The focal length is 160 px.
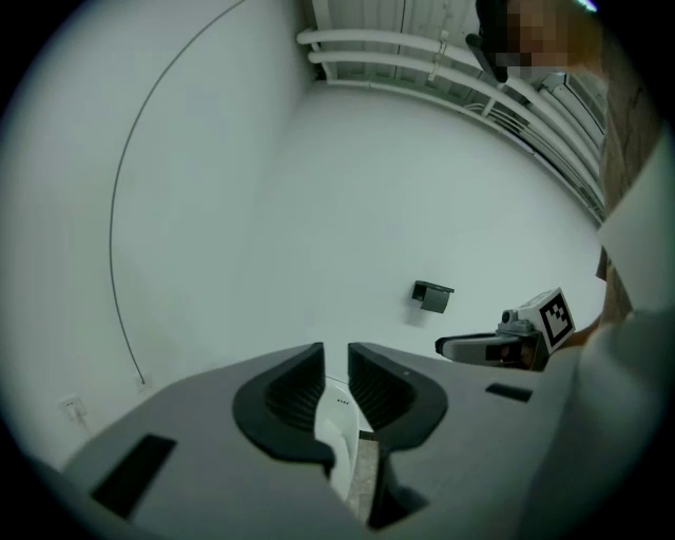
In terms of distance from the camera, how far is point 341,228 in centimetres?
88.0

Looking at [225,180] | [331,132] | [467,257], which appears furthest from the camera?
[331,132]

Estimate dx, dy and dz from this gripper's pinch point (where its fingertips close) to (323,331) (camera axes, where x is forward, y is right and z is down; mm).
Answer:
(743, -91, 305)

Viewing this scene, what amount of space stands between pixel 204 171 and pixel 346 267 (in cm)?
84.4

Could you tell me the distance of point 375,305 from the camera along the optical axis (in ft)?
2.723

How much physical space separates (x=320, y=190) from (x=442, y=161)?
840 millimetres

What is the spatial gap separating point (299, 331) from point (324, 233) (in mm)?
585

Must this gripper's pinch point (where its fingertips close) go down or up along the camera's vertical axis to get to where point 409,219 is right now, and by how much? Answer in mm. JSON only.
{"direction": "up", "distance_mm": 326}

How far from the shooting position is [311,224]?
90.3 cm

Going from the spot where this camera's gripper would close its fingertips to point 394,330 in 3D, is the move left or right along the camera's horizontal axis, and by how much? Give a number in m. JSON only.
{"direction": "right", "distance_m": 0.303}

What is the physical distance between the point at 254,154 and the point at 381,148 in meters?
0.806

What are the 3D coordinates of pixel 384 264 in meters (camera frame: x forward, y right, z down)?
(0.838, 0.251, -0.021)

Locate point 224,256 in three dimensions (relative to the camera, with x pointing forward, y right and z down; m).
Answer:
(0.789, -0.645, -0.063)

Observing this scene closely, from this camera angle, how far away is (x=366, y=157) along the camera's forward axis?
0.890m

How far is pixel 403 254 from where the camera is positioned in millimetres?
829

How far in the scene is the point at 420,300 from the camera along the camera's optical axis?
29.80 inches

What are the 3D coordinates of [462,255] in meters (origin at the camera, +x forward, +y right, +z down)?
(0.787, 0.724, -0.071)

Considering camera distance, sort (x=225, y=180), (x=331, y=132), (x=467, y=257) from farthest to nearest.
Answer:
(x=331, y=132)
(x=467, y=257)
(x=225, y=180)

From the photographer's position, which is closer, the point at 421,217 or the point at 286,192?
the point at 421,217

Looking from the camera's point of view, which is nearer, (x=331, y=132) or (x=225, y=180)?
(x=225, y=180)

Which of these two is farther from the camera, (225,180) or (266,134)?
(266,134)

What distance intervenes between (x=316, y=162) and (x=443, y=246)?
36.95 inches

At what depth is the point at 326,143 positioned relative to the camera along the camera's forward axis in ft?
3.057

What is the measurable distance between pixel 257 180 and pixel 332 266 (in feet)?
2.476

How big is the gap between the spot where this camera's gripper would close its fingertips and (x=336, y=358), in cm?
85.7

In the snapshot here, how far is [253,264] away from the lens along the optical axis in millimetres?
927

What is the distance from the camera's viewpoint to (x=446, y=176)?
82.1 cm
